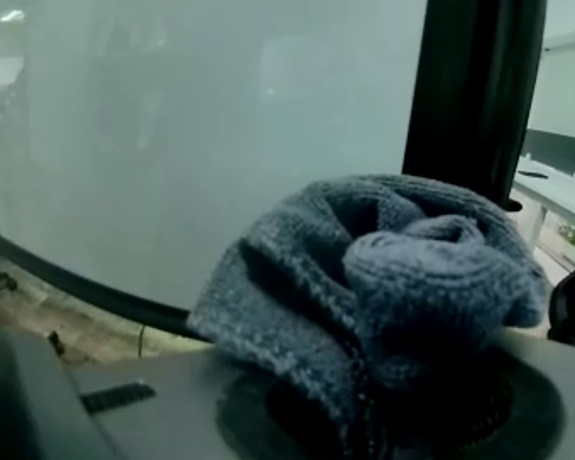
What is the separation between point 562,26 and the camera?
2.404 feet

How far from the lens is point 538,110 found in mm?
1204

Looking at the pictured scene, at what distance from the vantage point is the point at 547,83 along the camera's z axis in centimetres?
106.9

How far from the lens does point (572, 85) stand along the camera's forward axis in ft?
2.714

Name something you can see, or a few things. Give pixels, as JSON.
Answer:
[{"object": "cloth", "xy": [369, 283]}, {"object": "whiteboard", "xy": [215, 12]}]

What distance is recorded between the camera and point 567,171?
947 mm

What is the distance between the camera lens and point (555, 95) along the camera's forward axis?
1.004m

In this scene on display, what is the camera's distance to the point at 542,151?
1.176 metres
